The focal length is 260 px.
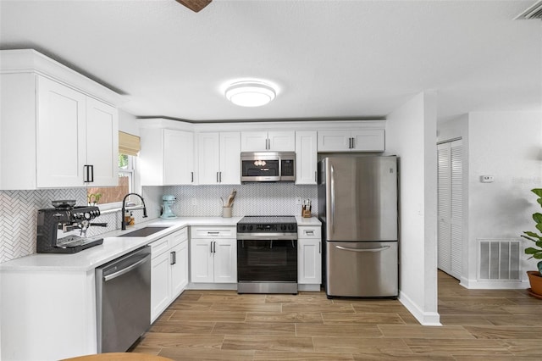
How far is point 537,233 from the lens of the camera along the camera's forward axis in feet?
11.7

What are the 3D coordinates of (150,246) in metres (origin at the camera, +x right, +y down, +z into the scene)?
(-1.18, 0.64, 2.57)

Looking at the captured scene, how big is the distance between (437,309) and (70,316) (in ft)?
11.0

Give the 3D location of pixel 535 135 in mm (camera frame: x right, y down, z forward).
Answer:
(3665, -627, 3623)

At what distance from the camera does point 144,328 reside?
239 centimetres

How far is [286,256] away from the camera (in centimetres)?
346

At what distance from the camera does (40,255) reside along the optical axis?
2.01 meters

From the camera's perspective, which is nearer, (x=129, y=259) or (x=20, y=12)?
(x=20, y=12)

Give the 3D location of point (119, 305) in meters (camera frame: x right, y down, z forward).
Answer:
(-1.17, 0.97, 2.03)

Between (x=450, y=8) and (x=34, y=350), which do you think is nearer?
(x=450, y=8)

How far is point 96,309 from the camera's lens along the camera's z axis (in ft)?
5.95

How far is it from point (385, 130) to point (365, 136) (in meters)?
0.29

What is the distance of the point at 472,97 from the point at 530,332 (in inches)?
97.0

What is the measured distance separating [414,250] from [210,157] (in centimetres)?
295

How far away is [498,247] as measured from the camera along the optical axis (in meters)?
3.63

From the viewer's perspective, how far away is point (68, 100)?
6.55 feet

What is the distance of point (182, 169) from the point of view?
383cm

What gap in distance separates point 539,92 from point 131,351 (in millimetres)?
4787

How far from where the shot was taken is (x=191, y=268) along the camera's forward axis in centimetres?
356

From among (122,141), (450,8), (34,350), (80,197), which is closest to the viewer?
(450,8)

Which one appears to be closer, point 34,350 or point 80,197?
point 34,350

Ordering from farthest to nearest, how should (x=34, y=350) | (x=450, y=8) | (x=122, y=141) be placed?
1. (x=122, y=141)
2. (x=34, y=350)
3. (x=450, y=8)

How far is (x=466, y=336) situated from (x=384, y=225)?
127cm
